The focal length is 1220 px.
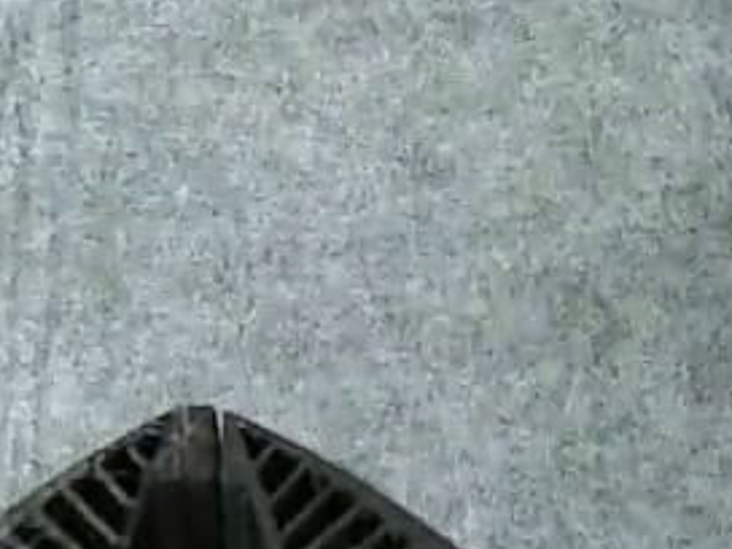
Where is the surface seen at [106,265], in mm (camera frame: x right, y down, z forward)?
(-58, -2, 268)

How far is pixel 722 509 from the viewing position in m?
0.252

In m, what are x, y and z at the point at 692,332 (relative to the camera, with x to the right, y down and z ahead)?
(0.067, 0.012, 0.258)

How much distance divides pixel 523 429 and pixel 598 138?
6.4 centimetres

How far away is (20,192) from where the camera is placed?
27.2 cm

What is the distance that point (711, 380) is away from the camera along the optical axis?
0.840ft

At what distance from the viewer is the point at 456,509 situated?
10.04 inches

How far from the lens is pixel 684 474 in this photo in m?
0.254

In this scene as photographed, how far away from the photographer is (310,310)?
0.263 metres

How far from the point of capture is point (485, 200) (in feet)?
0.870

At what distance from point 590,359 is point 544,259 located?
0.023m

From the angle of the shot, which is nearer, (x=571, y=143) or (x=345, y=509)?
(x=345, y=509)

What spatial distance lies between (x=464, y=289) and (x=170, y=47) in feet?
0.282

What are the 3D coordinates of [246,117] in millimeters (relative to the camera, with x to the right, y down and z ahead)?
(-27, -35, 271)

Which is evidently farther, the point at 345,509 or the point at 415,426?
the point at 415,426

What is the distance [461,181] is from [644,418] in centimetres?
6.2

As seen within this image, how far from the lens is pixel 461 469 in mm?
256

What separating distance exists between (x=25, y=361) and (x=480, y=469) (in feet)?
0.331

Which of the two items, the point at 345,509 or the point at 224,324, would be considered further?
the point at 224,324

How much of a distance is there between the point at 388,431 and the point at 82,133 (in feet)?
0.315

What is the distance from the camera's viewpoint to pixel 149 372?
0.863 feet
